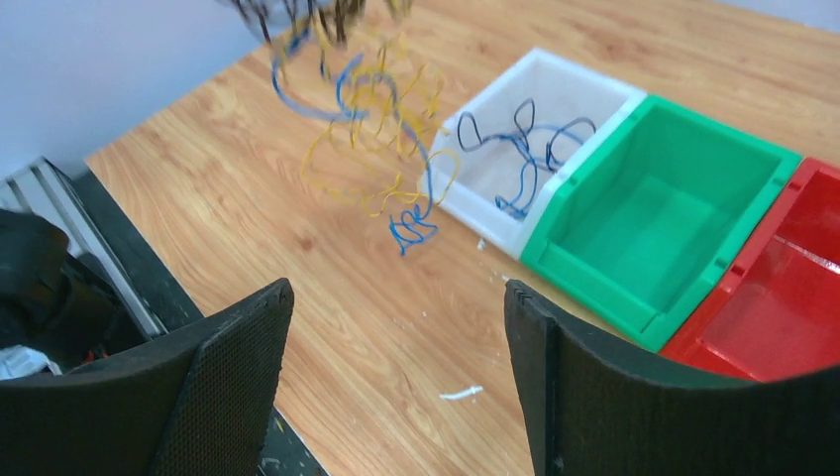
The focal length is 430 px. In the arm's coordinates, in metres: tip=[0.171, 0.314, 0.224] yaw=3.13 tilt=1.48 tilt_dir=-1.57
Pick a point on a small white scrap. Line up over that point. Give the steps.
Small white scrap: at (463, 394)
Where the gripper would land: (447, 422)
Gap right in the image ≈ 0.013 m
Gap up in the image ≈ 0.020 m
Image right, in the arm's axes = (cos(yaw), sin(yaw)) = (cos(3.13), sin(3.13)) = (-1.000, 0.012)
Image up, in the arm's axes = (-sin(yaw), cos(yaw)) = (-0.012, -1.000)
Move = gap right * image right + gap up * image up = 0.013 * (-1.000, 0.012) + 0.020 * (-0.012, -1.000) = (-0.013, -0.020) m
Goal = tip + move = (0.171, 0.314) + (-0.013, -0.020) = (0.158, 0.294) m
Distance to move = sqrt((-0.013)^2 + (-0.020)^2) = 0.024 m
Lined up to begin with (within 0.02 m)? 0.024 >= 0.02, so no
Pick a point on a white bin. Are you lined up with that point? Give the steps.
White bin: at (475, 213)
Where the gripper would land: (447, 422)
Gap right in the image ≈ 0.034 m
Gap up in the image ≈ 0.162 m
Image right, in the arm's axes = (cos(yaw), sin(yaw)) = (cos(3.13), sin(3.13)) = (-1.000, 0.012)
Image up, in the arm's axes = (-sin(yaw), cos(yaw)) = (-0.012, -1.000)
Move = gap right * image right + gap up * image up = 0.034 * (-1.000, 0.012) + 0.162 * (-0.012, -1.000) = (-0.036, -0.162) m
Goal = tip + move = (0.171, 0.314) + (-0.036, -0.162) = (0.135, 0.152) m
Distance to move = sqrt((-0.036)^2 + (-0.162)^2) = 0.166 m
Lined up (within 0.02 m)? 0.166 >= 0.02, so no
